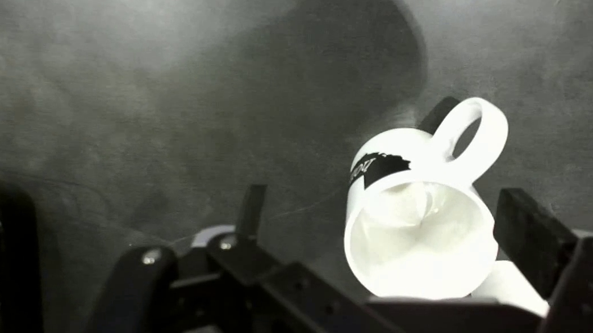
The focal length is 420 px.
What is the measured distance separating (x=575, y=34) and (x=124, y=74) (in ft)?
1.126

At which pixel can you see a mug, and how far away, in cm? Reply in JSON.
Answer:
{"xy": [422, 219], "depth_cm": 33.9}

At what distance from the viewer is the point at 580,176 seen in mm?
317

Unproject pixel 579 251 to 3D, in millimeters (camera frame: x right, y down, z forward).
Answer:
(78, 23, 113)

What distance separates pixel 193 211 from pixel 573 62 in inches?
12.86

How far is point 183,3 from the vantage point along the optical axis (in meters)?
0.320

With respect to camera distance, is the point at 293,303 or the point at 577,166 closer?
the point at 293,303

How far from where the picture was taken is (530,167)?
0.321 m

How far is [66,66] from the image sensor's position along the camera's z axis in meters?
0.354

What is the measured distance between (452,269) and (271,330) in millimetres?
204

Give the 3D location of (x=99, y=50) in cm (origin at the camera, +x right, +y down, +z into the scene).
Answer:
(-16.2, -9.6, 34.5)

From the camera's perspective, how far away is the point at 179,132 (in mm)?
359

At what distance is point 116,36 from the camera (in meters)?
0.338

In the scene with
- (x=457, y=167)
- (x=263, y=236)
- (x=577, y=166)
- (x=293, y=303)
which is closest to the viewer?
(x=293, y=303)

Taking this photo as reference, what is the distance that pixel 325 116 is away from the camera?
0.333 metres

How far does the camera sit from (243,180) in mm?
365

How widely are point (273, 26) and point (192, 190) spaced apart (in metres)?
0.162

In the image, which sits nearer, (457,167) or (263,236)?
(457,167)
